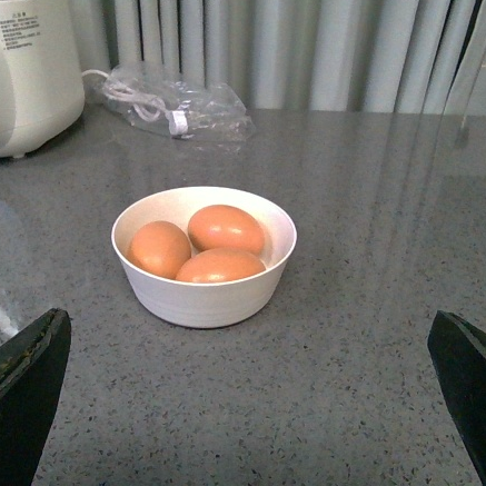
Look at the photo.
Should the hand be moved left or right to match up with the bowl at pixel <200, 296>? Left
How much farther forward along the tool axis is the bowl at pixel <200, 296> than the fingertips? Approximately 4.6 in
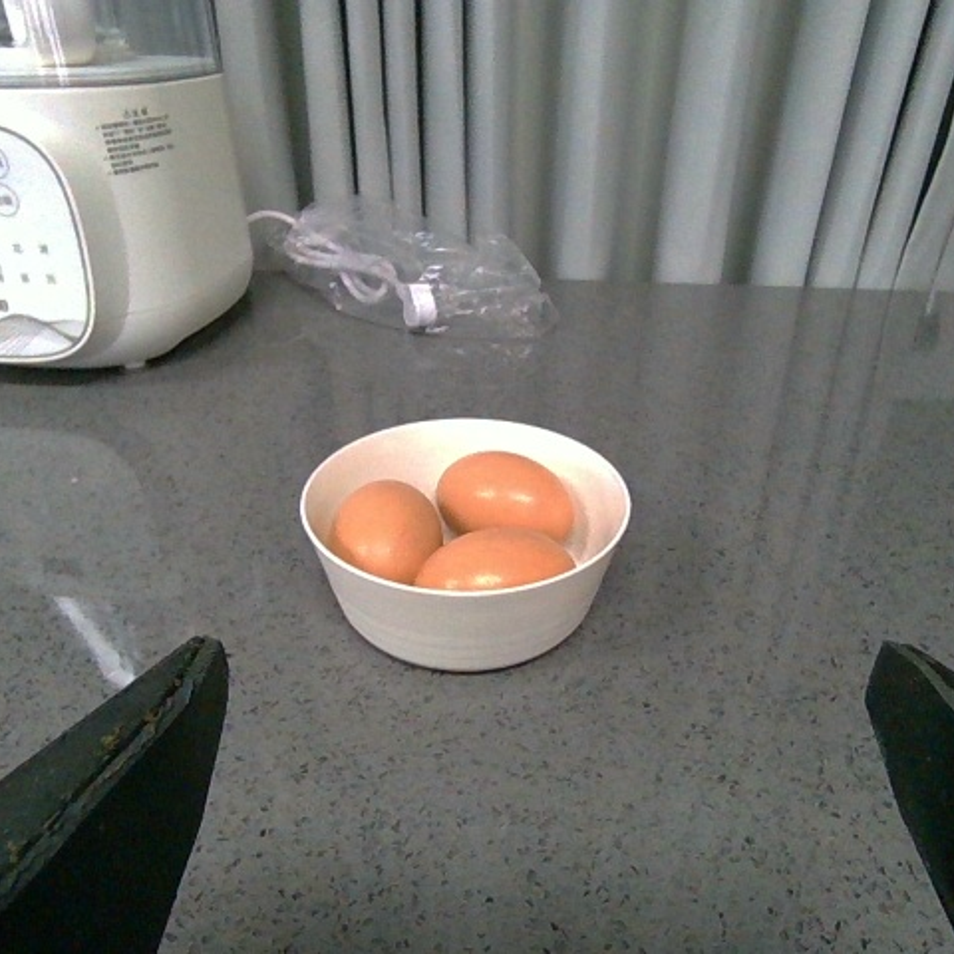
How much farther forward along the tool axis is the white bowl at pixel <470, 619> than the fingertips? Approximately 4.6 in
